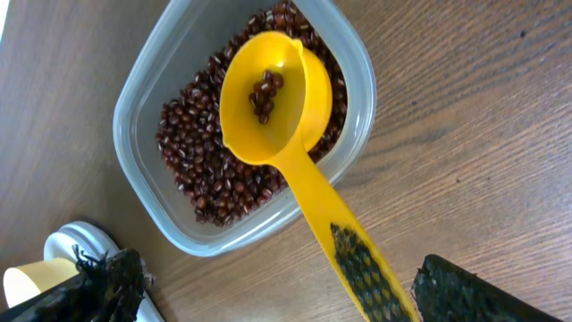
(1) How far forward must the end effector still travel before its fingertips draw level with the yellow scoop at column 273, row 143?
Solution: 3.4 in
